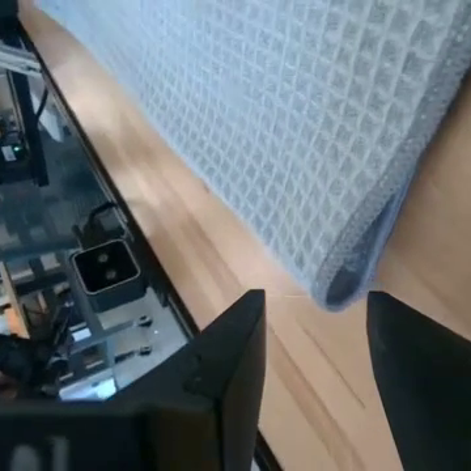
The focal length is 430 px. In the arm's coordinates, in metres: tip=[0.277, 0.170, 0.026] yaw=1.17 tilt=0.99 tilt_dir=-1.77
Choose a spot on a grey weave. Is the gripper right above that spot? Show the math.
Grey weave: at (292, 90)
Where the gripper would land: (416, 265)
Offset right in the image ≈ -0.054 m
Offset up in the image ≈ 0.041 m
Image right, in the arm's axes = (cos(yaw), sin(yaw)) = (cos(1.17), sin(1.17)) = (0.390, 0.921)
Image up, in the arm's axes = (-sin(yaw), cos(yaw)) = (-0.921, 0.390)
Move = offset right · image right + offset up · image up = -0.054 · (0.390, 0.921) + 0.041 · (-0.921, 0.390) = (-0.059, -0.034) m
Target = tip + move = (0.277, 0.170) + (-0.059, -0.034) = (0.218, 0.136) m
Length of the move = √((-0.059)² + (-0.034)²) = 0.068 m
Lined up (within 0.02 m)? 0.068 ≥ 0.02, so no
